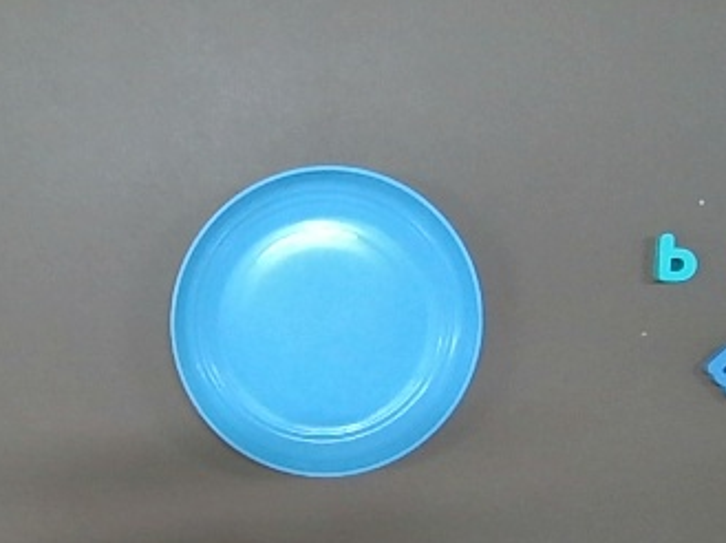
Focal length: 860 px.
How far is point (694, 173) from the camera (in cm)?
55.5
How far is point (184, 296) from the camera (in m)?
0.541
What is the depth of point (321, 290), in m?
0.555
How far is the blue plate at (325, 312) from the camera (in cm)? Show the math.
Actual size ~ 19.7 cm
Edges: (327, 166), (327, 475)
Size in pixels = 475 - 166 = 309 px
Distance from the camera = focal length * actual size / size in pixels = 860 * 19.7 / 309 = 54.8 cm
